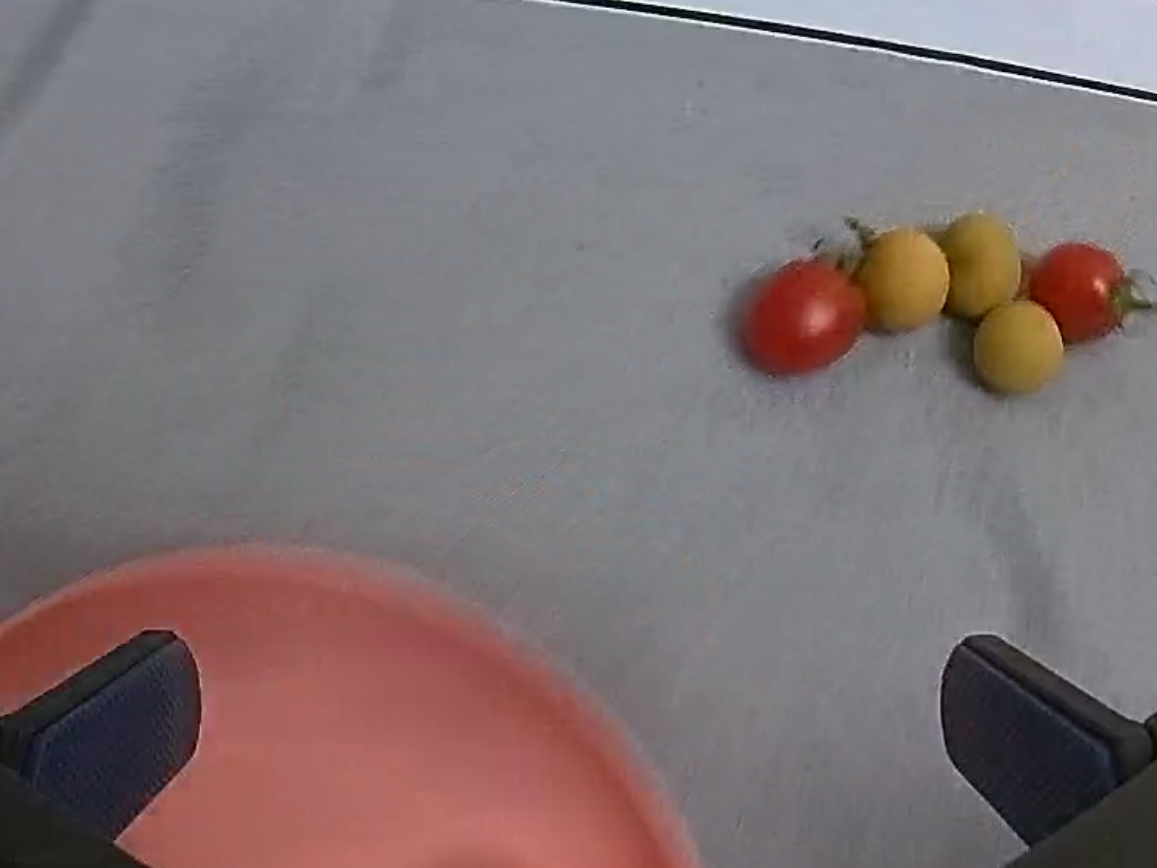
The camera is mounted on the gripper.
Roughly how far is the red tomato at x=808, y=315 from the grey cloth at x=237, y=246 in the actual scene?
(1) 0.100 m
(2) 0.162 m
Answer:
2
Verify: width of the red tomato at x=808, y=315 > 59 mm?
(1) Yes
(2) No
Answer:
2
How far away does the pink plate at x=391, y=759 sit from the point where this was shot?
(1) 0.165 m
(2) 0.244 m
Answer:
2
